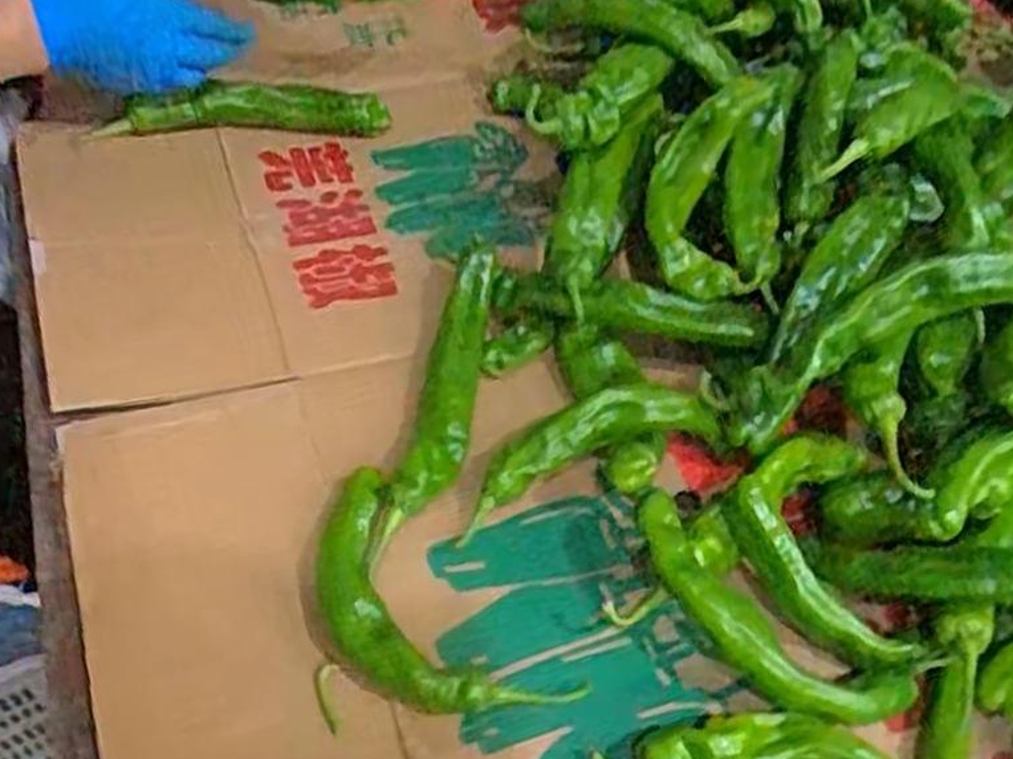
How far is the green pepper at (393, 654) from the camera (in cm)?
55.4
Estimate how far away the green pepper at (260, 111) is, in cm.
80.3
